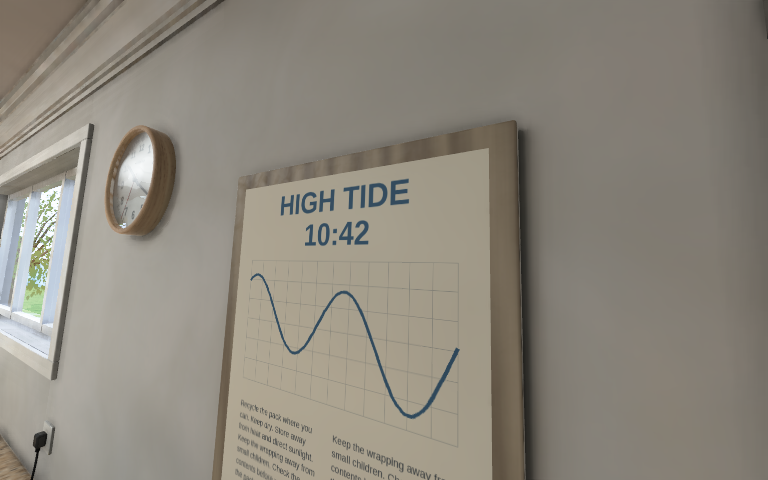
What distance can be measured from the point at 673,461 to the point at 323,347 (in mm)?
382

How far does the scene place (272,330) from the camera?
0.465m

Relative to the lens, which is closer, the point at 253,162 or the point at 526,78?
the point at 526,78

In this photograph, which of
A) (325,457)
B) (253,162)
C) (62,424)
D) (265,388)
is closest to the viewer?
(325,457)

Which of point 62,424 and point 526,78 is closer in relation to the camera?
point 526,78

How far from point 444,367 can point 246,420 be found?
367 millimetres

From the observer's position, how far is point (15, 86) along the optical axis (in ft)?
4.229

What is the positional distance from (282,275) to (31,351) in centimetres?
138.1

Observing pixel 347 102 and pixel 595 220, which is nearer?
pixel 595 220

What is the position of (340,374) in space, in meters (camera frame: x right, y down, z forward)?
(-0.061, 0.187, 0.393)

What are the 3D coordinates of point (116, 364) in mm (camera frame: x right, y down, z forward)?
(-730, 340, 770)

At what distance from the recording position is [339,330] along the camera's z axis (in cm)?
40.2

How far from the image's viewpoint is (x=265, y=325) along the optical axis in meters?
0.474

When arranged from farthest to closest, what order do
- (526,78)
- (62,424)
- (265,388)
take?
(62,424) > (265,388) > (526,78)

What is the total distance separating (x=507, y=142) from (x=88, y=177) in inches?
56.11

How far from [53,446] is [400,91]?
1.500 meters

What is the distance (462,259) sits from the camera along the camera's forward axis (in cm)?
33.0

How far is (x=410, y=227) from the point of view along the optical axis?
1.202 feet

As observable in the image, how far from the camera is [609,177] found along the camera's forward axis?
0.293 meters

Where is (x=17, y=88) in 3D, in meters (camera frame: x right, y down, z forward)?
(-1.691, -0.699, 1.302)

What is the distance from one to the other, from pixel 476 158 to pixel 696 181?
0.198 m

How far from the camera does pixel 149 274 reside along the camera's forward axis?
2.419 feet

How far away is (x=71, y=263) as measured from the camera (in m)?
1.004
